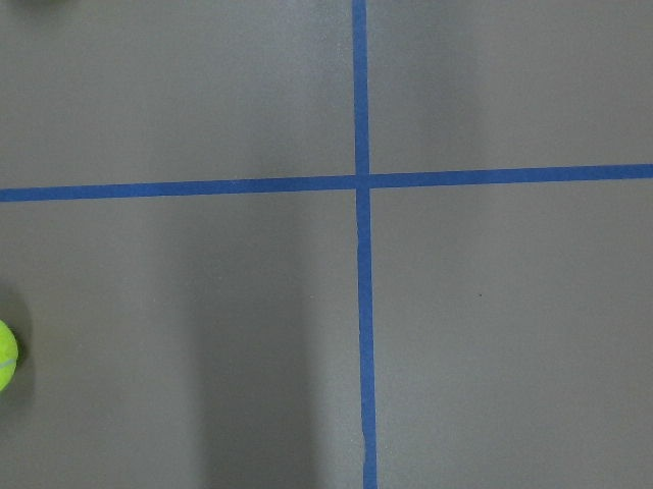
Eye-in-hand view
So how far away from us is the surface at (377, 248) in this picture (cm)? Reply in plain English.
Close to 34.3 centimetres.

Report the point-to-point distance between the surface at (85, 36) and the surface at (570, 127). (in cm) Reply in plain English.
Somewhere around 36.5 centimetres.

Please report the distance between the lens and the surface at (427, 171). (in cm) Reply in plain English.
The depth is 34.0 centimetres.

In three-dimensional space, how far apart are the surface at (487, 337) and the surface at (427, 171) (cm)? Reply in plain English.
Around 12.7 centimetres, point to point.

